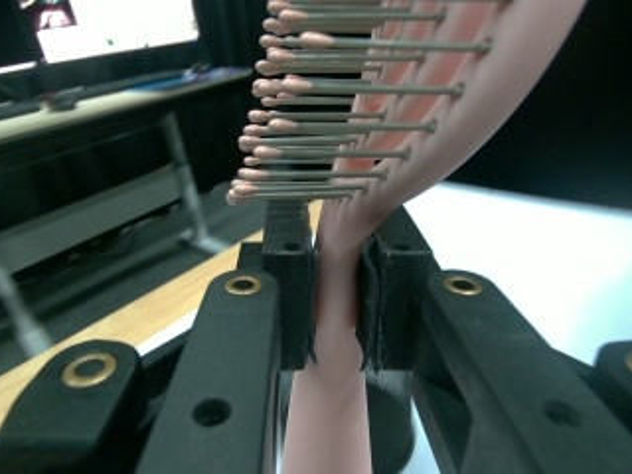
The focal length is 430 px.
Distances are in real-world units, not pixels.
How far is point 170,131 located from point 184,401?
1762 millimetres

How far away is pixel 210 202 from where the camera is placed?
2.36 meters

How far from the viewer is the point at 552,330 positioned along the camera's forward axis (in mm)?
328

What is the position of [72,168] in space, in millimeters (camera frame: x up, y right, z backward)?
(252, -905, -1549)

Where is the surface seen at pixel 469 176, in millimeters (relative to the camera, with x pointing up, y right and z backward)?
(82, 207, -588)

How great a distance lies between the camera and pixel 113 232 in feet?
6.74

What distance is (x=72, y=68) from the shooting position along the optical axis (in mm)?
1415

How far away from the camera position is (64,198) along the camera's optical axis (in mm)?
1533

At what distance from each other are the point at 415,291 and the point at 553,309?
1.037 feet

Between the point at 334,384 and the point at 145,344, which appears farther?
the point at 145,344

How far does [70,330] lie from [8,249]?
0.35 metres

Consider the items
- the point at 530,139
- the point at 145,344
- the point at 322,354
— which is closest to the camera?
the point at 322,354

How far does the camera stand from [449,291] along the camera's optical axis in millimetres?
77

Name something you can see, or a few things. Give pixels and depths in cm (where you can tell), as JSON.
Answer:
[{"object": "bristles", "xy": [326, 127]}, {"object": "pink handle", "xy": [340, 394], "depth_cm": 9.9}]

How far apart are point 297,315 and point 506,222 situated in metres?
0.45

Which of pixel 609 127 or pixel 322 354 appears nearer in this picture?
pixel 322 354

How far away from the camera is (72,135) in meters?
0.99

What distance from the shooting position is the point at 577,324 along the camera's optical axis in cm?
33.1
